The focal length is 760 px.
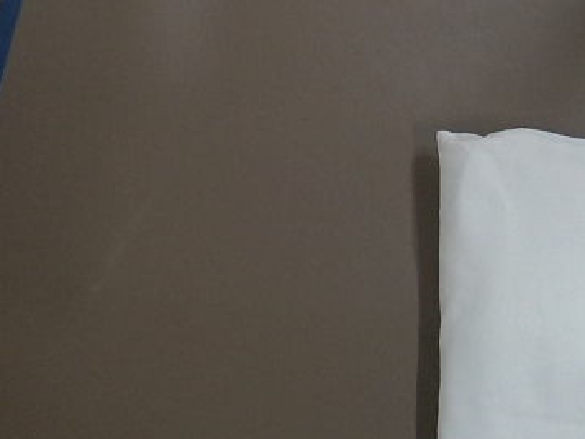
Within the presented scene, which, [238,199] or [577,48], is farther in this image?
[577,48]

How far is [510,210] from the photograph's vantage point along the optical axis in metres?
0.383

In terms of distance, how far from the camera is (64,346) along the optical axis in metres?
0.319

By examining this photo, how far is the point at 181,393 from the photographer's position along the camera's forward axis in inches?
12.76

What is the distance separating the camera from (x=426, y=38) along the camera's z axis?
0.412m

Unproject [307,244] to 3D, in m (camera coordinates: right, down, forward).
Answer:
(0.007, 0.012, 0.359)

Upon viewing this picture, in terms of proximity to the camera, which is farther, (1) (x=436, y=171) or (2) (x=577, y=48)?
(2) (x=577, y=48)

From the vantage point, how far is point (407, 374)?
35.0 centimetres

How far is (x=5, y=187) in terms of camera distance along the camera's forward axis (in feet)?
1.099

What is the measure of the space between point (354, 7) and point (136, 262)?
0.596ft

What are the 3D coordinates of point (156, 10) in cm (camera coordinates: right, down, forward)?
(-6.8, -10.4, 38.0)

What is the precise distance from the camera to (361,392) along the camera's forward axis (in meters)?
0.342

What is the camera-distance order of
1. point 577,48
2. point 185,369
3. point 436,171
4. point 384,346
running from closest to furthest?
point 185,369 < point 384,346 < point 436,171 < point 577,48

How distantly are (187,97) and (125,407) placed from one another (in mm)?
148

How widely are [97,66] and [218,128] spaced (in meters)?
0.064

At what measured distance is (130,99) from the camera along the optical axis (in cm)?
36.2

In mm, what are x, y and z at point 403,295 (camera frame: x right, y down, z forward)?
(53, 36, 362)

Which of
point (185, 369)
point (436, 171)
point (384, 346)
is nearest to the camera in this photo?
point (185, 369)

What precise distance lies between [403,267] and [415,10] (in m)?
0.146

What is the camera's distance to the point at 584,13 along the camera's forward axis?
0.443m

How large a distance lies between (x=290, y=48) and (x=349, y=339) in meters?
0.151

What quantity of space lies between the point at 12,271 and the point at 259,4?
183mm
